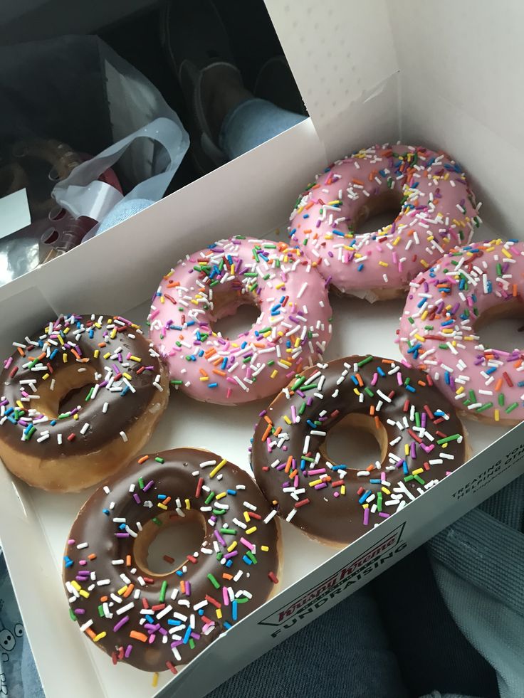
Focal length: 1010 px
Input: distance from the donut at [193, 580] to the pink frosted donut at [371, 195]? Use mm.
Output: roughly 205 mm
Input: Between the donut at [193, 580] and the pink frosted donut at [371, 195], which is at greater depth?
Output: the pink frosted donut
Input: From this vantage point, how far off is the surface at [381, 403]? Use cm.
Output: roughly 42.5 cm
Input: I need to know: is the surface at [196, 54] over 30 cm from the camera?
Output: yes
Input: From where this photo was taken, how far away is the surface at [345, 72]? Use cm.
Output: roughly 47.4 cm
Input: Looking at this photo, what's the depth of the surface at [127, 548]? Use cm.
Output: roughly 41.5 cm
